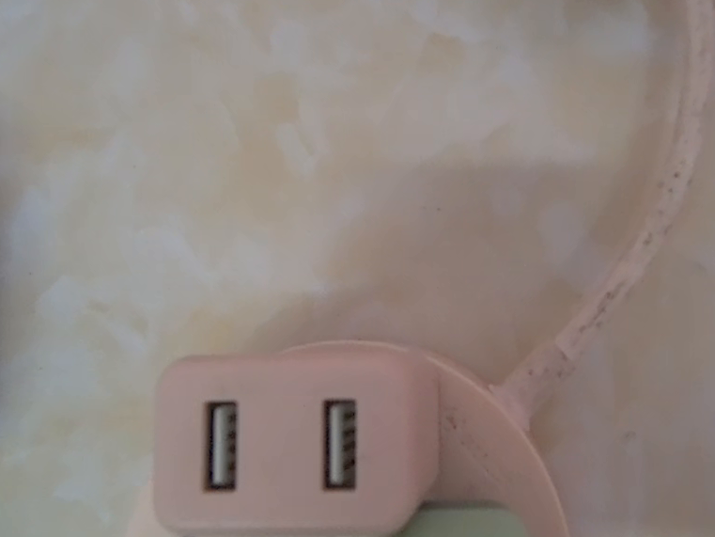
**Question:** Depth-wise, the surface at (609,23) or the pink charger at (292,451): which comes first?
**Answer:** The pink charger at (292,451), by the look of it.

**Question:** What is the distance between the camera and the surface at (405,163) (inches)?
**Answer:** I'd say 7in.

